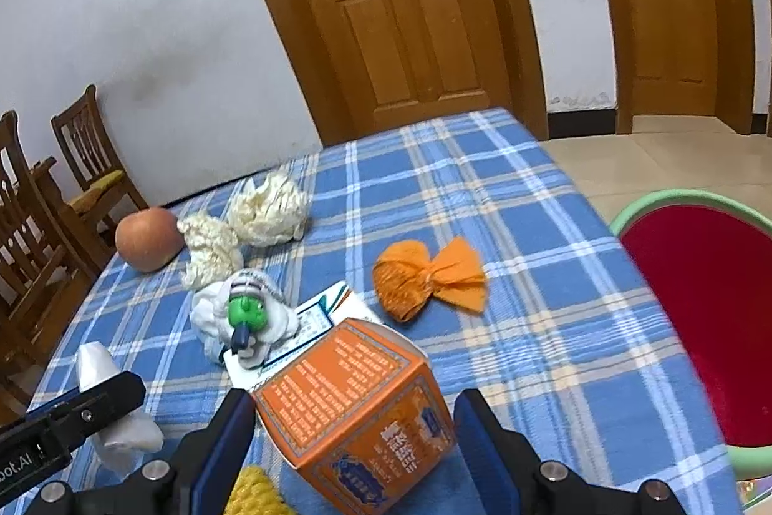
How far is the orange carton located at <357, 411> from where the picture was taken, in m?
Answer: 0.102 metres, roughly.
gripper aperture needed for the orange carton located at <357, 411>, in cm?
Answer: Around 4.8 centimetres, I'd say.
